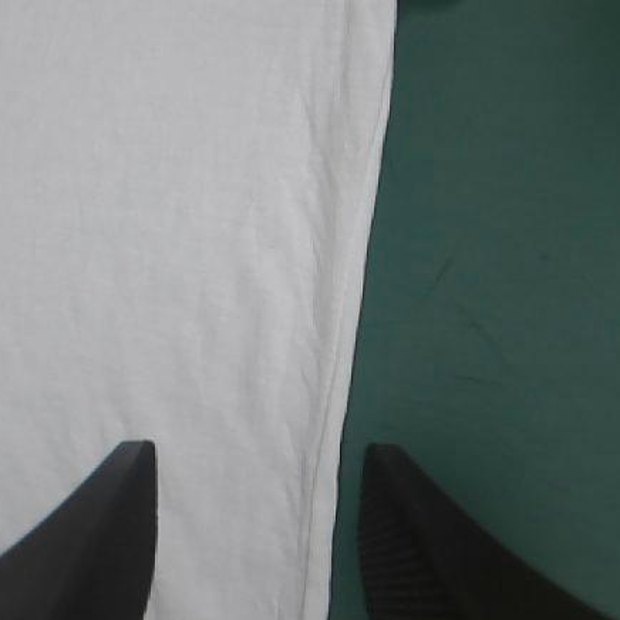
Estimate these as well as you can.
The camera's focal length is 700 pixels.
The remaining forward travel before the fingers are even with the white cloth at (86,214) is 0.217 m.
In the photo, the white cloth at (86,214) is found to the left of the gripper.
